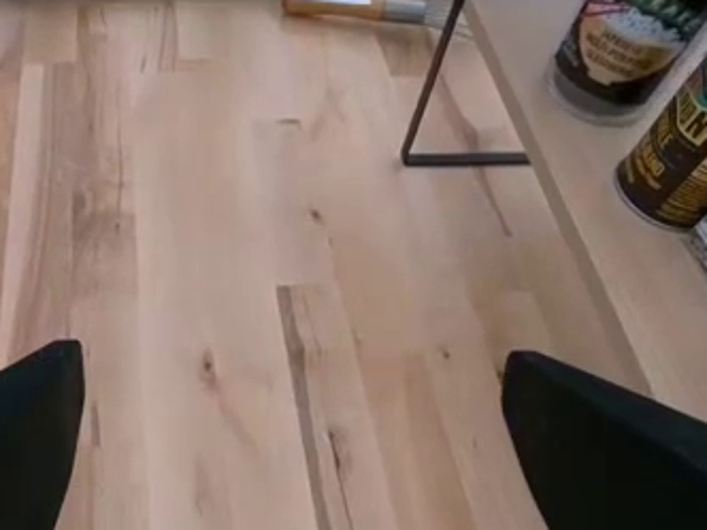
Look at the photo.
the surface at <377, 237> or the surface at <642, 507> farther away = the surface at <377, 237>
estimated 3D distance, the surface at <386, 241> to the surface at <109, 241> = 19.4 centimetres
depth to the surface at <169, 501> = 36.8 centimetres
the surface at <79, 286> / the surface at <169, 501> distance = 15.2 centimetres
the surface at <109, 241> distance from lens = 45.3 centimetres
